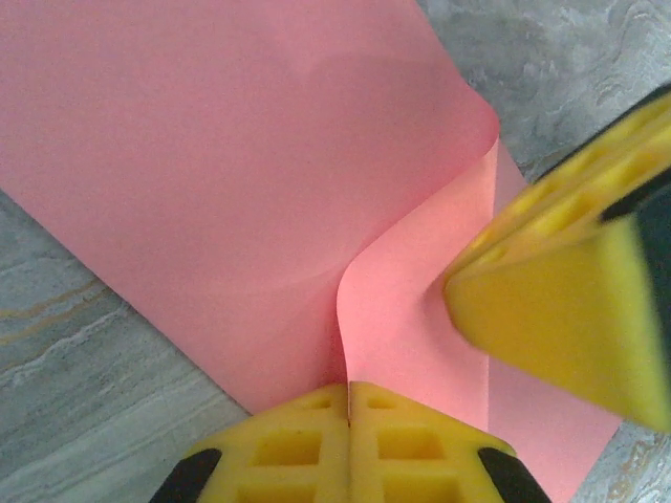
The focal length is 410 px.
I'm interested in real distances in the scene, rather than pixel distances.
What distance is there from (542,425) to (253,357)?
9.7cm

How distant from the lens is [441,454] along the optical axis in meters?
0.06

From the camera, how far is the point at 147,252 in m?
0.08

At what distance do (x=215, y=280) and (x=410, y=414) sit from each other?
45 mm

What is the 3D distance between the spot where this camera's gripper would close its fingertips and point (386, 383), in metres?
0.01

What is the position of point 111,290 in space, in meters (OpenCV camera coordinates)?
(-0.041, 0.007, 0.074)

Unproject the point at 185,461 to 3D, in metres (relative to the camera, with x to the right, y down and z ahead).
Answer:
(-0.023, 0.031, 0.060)

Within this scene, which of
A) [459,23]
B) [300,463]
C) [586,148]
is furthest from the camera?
[459,23]

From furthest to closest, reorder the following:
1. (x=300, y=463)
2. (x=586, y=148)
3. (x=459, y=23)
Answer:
1. (x=459, y=23)
2. (x=586, y=148)
3. (x=300, y=463)

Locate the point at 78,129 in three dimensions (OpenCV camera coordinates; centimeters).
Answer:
(-4.6, -2.2, 7.2)

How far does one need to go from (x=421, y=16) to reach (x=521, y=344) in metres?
0.09

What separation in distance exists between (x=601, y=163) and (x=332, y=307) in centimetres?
6.2

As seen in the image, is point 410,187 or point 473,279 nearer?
point 473,279

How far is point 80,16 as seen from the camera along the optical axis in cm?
7.2

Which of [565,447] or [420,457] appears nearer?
[420,457]

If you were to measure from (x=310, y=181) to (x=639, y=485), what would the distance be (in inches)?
6.57

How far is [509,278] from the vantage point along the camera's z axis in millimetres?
72

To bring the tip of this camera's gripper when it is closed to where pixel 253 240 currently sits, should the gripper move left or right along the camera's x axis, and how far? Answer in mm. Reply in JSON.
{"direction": "left", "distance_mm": 20}

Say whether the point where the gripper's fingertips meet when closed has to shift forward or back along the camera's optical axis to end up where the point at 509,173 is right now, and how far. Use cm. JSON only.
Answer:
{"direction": "forward", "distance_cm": 2.8}

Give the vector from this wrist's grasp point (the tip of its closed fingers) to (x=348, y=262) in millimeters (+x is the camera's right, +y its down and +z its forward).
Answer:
(1, -33, 2)

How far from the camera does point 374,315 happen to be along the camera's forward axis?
97 mm

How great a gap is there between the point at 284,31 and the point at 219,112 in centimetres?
2.4

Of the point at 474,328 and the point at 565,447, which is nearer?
the point at 474,328

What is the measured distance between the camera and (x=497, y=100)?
12.0 cm

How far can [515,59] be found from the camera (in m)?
0.12

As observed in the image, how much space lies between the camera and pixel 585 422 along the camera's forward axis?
0.14m

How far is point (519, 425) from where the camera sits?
122mm
